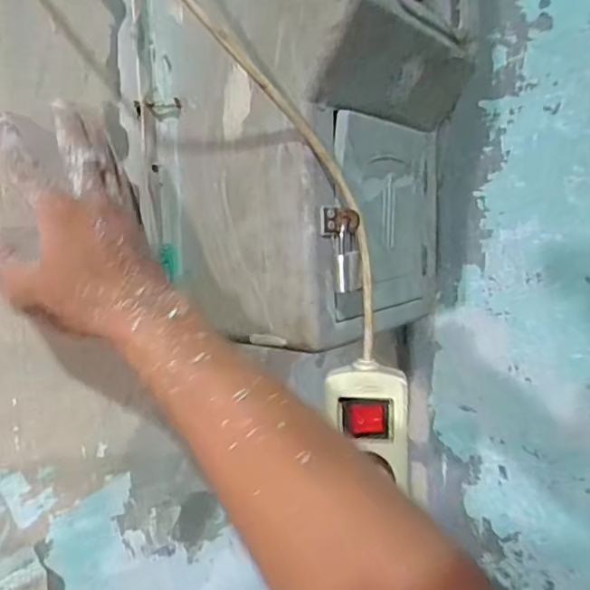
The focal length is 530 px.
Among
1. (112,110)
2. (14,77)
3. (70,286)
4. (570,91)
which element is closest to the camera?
(70,286)

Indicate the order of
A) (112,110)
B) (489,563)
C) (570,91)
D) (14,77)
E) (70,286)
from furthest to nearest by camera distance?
(489,563) > (570,91) > (112,110) > (14,77) > (70,286)

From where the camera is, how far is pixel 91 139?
38.2 cm

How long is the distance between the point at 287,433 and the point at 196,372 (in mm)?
63

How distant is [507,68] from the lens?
664 millimetres

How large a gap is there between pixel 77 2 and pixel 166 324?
0.825 ft

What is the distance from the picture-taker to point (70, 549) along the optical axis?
15.90 inches

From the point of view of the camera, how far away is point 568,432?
682mm

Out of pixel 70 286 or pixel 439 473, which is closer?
pixel 70 286

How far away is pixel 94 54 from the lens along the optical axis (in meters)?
0.392

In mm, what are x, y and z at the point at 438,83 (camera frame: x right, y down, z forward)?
(117, -172, 429)

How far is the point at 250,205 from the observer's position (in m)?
0.380

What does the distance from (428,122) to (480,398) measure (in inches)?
17.88

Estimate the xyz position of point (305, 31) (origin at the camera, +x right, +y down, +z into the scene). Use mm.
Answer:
(7, -166, 331)

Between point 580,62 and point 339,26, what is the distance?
1.416 feet

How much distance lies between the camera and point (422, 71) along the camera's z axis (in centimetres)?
40.1

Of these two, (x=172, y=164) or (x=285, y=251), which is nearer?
(x=285, y=251)

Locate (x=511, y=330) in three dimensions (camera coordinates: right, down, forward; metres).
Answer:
(0.296, 0.049, 0.717)

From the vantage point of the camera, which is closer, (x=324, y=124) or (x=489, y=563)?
(x=324, y=124)

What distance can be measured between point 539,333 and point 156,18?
1.895 feet

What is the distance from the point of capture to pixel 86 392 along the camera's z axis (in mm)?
405

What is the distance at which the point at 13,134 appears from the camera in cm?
33.4

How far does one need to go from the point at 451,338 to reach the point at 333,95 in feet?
1.680
